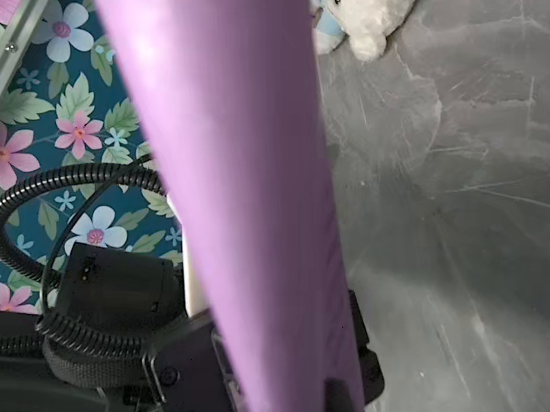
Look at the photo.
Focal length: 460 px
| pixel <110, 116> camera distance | 74.2 cm |
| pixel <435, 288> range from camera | 38.2 cm |
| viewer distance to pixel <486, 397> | 31.9 cm |
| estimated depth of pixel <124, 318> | 26.7 cm |
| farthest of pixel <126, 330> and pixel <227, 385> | Pixel <126, 330> |
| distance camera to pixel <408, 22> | 52.9 cm |
